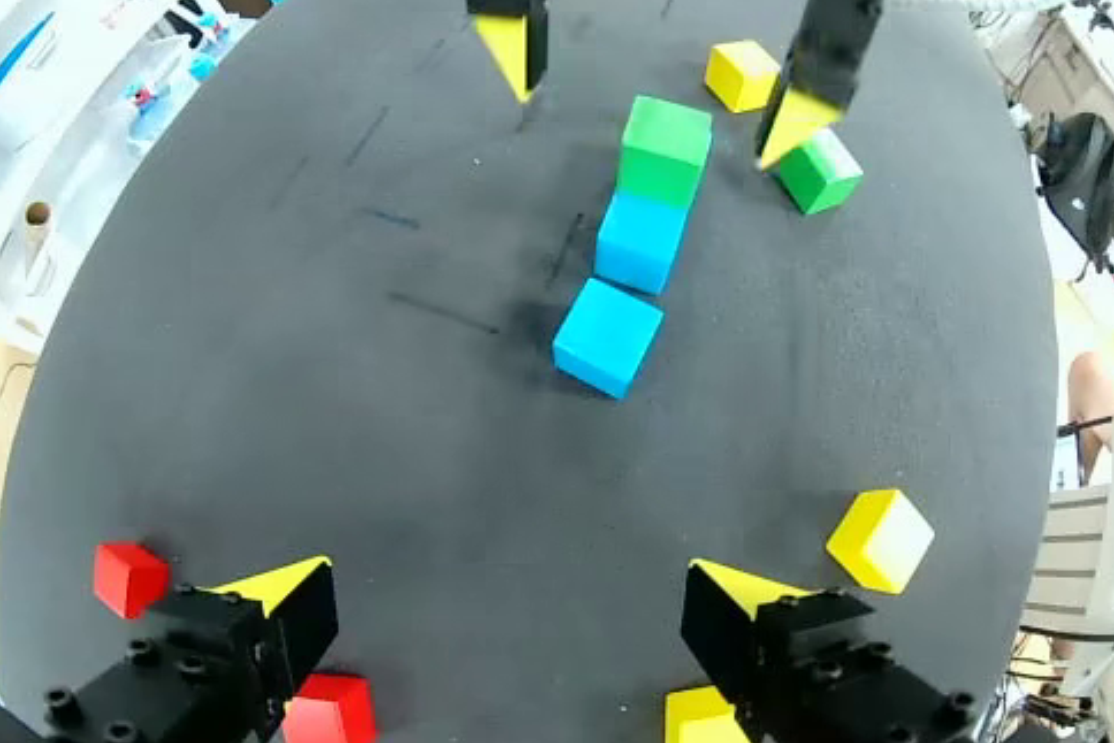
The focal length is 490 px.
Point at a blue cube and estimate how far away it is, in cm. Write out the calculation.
Pixel: (601, 346)
Endpoints: (567, 318), (643, 356)
Apparent size = √((643 − 567)² + (356 − 318)²) = 85 px
Actual size ≈ 3.0 cm
Distance = focal length × actual size ÷ apparent size = 490 × 3.0 ÷ 85 = 17.3 cm
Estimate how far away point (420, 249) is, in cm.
21.6
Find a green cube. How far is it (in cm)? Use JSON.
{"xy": [666, 136], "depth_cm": 14.9}
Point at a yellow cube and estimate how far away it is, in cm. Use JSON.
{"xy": [882, 539], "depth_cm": 13.4}
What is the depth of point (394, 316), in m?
0.209
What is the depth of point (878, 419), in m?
0.172
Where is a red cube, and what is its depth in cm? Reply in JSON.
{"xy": [330, 714], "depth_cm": 14.3}
